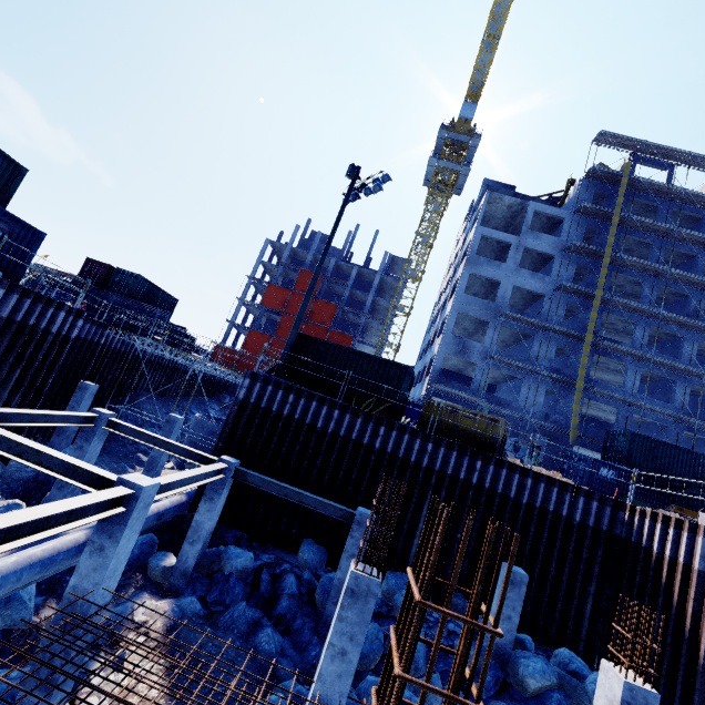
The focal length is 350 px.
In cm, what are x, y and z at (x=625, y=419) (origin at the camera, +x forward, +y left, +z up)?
(2925, -2256, -554)

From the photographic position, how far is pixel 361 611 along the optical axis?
256 inches

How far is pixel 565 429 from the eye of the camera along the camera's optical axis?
90.5ft

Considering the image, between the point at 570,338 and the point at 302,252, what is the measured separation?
143 ft

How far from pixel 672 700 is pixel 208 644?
1281 centimetres

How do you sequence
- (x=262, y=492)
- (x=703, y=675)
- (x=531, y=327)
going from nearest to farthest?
(x=703, y=675), (x=262, y=492), (x=531, y=327)

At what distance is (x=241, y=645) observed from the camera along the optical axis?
960 centimetres

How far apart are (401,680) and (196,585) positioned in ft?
39.4

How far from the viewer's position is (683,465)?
2353 centimetres

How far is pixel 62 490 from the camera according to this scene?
1203 cm

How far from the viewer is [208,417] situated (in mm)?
25787

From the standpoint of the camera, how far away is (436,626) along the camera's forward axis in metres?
11.7

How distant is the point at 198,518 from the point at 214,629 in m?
3.11

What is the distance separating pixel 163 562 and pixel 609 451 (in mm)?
28399

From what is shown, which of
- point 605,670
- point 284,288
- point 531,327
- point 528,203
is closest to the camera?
point 605,670

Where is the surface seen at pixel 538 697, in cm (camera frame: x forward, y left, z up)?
(978, -513, -953)

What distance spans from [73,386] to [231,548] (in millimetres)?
16684

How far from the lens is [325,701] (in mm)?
6237

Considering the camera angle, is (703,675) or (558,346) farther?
(558,346)

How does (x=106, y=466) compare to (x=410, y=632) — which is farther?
(x=106, y=466)

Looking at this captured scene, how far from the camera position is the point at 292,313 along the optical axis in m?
55.6

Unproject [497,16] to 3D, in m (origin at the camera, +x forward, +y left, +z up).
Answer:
(39.75, -16.24, 37.69)

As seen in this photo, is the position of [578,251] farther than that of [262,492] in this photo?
Yes
